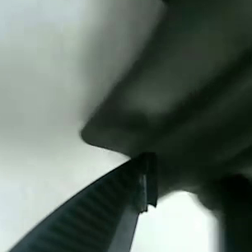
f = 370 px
The camera sees the spot at <93, 166> at a depth of 157 mm.
Taking depth into account, the spot at <47, 85> and the spot at <219, 144> are 64 mm apart.
A straight line from the spot at <93, 166> to the spot at <110, 24> would be 62 mm long.
As far as I can tell, the spot at <110, 24> is 120 mm from the camera.
The spot at <47, 85> sits 136 mm from the camera.
From the spot at <61, 242> to the spot at <201, 40> it is 67 mm.
The camera sees the spot at <61, 242> at a depth of 93 mm.
In camera coordinates, the spot at <171, 187> has a depth of 140 mm.
